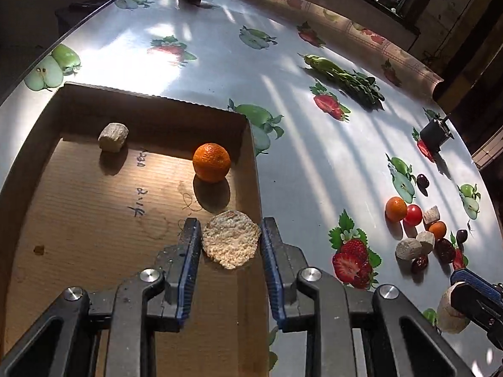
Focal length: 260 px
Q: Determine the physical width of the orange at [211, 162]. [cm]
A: About 3.4 centimetres
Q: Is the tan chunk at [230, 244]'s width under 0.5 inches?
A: No
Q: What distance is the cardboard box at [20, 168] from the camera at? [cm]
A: About 16.8 centimetres
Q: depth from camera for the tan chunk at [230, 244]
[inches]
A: About 4.4 inches
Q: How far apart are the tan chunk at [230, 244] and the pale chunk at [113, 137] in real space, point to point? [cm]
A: About 15.9 centimetres
